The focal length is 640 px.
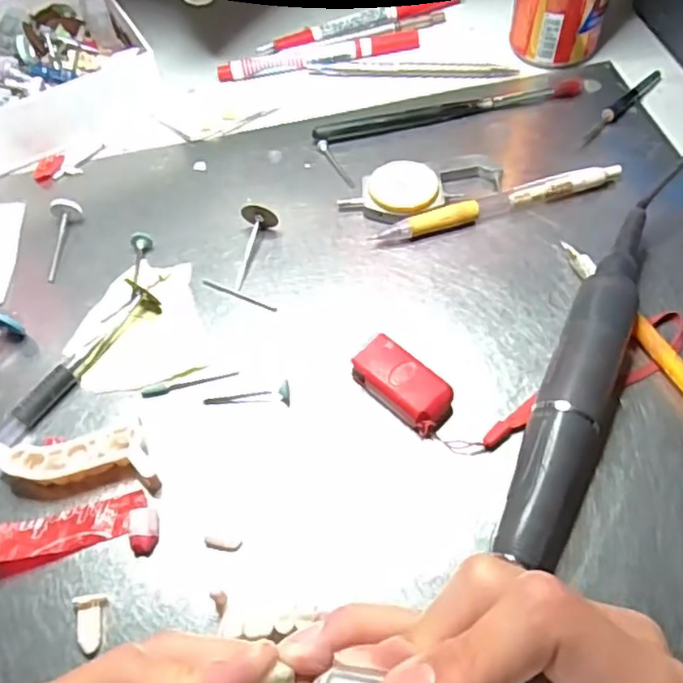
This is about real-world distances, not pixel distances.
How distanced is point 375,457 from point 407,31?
12.47 inches

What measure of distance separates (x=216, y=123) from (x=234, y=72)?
4.6cm

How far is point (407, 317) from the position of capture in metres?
0.31

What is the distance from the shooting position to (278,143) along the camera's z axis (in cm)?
39.3

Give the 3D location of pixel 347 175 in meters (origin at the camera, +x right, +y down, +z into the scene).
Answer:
(0.004, -0.097, 0.373)

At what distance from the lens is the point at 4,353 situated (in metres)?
0.31

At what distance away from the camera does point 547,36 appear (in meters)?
0.40

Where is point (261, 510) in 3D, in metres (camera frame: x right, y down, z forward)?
(-0.033, 0.070, 0.263)

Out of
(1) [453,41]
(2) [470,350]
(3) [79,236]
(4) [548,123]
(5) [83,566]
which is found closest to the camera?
(5) [83,566]

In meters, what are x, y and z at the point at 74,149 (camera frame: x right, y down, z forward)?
(-0.166, -0.119, 0.398)

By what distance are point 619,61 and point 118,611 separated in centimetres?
43.2

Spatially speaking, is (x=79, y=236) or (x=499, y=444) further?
(x=79, y=236)

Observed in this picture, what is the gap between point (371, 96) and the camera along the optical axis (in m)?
0.41

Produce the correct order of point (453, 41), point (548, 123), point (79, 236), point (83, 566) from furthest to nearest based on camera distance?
point (453, 41)
point (548, 123)
point (79, 236)
point (83, 566)

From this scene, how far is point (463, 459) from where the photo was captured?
27.0 cm

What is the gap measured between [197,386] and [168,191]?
0.14 metres

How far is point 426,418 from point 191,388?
0.11 metres

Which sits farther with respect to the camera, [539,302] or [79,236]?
[79,236]

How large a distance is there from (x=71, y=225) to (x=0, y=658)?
22.1 cm

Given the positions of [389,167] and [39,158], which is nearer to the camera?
[389,167]

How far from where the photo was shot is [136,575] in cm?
25.0

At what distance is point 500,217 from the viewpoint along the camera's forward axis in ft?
1.14

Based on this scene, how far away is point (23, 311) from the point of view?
32.4 cm
